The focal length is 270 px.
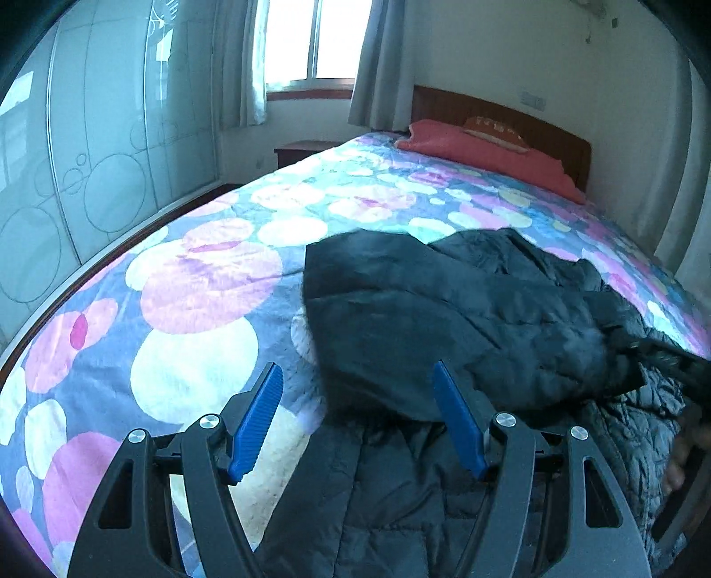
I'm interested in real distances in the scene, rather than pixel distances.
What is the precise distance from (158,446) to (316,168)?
75.3cm

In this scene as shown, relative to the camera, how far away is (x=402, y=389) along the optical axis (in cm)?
15.6

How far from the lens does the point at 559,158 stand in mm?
1194

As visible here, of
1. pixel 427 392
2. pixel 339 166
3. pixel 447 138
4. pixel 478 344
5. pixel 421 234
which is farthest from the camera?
pixel 447 138

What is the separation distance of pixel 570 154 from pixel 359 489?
1967 mm

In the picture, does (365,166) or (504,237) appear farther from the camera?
(365,166)

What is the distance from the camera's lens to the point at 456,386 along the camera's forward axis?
0.091m

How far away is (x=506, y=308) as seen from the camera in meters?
0.205

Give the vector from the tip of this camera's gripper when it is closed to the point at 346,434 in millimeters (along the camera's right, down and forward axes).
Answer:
(-8, 48, 21)

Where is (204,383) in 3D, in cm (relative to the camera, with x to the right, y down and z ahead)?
(-12.0, 6.6, 17.9)

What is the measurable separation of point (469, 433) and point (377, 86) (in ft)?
5.691

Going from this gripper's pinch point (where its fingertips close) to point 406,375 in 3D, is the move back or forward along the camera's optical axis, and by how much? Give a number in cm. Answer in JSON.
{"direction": "forward", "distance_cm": 3.2}

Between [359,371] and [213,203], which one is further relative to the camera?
[213,203]

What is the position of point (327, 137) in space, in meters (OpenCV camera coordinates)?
(-0.225, -1.120, 1.654)

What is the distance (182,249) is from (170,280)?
0.076 meters

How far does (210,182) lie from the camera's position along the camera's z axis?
200.5cm

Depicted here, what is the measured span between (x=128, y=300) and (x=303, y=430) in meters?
0.252

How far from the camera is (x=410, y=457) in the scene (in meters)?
0.136

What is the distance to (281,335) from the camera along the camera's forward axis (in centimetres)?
22.7

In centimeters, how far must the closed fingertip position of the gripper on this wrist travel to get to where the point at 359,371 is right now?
3.5

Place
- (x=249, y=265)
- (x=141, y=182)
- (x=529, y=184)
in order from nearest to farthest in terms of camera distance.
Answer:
(x=249, y=265), (x=529, y=184), (x=141, y=182)

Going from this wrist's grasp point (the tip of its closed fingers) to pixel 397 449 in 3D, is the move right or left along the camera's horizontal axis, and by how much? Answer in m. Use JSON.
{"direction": "right", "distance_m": 0.023}

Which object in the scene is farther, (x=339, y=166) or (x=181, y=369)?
(x=339, y=166)

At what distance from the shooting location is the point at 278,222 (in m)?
0.397

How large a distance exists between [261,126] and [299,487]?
89.20 inches

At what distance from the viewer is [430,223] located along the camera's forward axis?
1.485 feet

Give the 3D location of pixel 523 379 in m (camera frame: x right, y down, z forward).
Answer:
(0.113, 0.056, 0.156)
